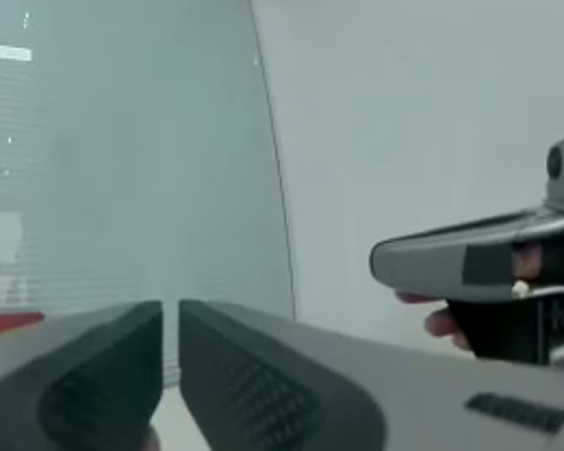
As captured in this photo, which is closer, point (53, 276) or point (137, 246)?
point (53, 276)

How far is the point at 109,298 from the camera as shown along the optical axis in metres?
0.804

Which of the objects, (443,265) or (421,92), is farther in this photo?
(421,92)

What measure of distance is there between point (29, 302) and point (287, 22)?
4.823ft

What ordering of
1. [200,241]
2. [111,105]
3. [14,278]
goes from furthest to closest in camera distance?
[200,241]
[111,105]
[14,278]

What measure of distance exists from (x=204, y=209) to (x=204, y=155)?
6.90 inches

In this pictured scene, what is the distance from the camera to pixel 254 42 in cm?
119.3

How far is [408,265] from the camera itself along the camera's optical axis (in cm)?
18.5

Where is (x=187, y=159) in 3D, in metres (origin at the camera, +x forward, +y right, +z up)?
(0.969, -0.284, 0.200)

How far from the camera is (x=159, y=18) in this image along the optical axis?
922 millimetres

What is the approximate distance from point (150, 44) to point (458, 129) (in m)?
0.994

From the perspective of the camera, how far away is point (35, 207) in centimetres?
67.5

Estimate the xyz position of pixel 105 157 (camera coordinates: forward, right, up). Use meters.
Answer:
(0.799, -0.481, 0.178)

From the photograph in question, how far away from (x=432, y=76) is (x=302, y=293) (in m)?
0.815

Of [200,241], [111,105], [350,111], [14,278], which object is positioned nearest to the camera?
[14,278]

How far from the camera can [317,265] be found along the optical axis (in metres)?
1.253

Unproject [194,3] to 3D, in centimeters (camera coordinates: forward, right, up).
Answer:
(101.8, -28.5, 83.2)

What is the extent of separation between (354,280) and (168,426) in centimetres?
74.8

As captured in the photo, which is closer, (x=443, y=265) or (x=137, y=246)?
(x=443, y=265)

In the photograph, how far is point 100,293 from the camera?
78.8cm

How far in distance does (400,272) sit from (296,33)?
4.787 feet

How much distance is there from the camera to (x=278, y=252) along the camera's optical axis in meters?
1.175

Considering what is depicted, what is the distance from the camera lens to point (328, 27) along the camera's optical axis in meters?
1.233
